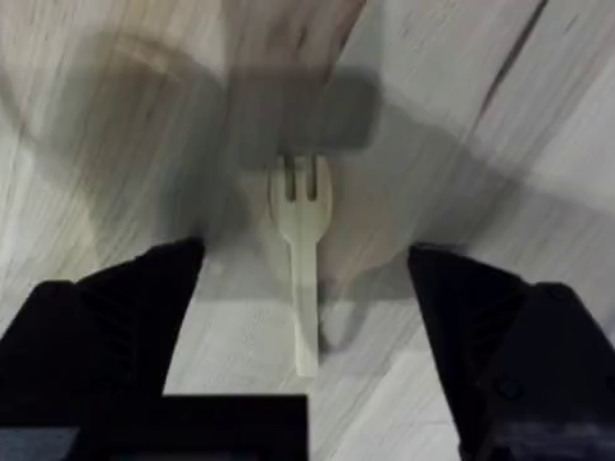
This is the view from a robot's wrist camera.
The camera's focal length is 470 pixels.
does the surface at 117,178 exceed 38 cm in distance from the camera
no
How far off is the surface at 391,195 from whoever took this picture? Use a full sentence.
From the look of it, the surface at 391,195 is 19 cm from the camera.
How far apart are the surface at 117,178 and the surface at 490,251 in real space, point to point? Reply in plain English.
Straight-line distance, the surface at 117,178 to the surface at 490,251: 16 cm.
